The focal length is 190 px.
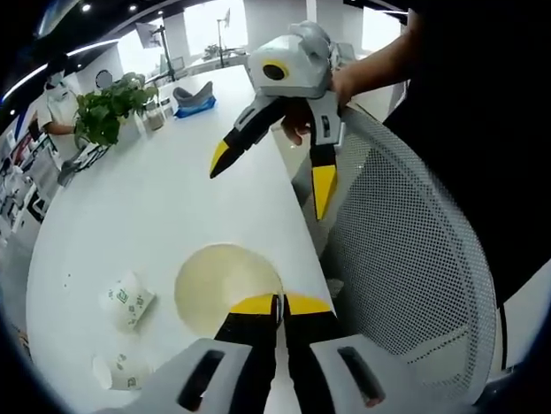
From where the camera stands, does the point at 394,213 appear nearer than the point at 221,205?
Yes

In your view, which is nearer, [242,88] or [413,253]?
[413,253]

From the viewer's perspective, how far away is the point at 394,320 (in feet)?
0.601

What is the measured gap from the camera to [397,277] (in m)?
0.199

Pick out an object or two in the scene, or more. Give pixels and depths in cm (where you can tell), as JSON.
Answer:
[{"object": "table", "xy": [270, 176], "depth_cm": 37.4}, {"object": "white paper cup", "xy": [126, 302]}, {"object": "potted plant", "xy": [110, 109]}, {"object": "grey mesh chair", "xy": [406, 259]}]

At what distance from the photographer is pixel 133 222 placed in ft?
1.042

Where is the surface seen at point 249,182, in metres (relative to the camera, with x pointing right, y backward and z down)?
(-0.051, -0.365, -0.048)

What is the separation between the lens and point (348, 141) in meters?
0.264

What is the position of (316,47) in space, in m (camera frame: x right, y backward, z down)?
(0.039, -0.129, -0.155)

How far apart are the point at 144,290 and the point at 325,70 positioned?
1.172ft

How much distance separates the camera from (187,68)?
242.9 cm

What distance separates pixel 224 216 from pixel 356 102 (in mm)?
3058

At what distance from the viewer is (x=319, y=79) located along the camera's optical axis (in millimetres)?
152

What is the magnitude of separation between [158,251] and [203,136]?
1.197 feet

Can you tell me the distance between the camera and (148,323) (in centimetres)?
19.6

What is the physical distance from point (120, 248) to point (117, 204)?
0.486 ft

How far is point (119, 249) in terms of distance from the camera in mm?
277

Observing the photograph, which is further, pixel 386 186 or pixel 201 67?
pixel 201 67
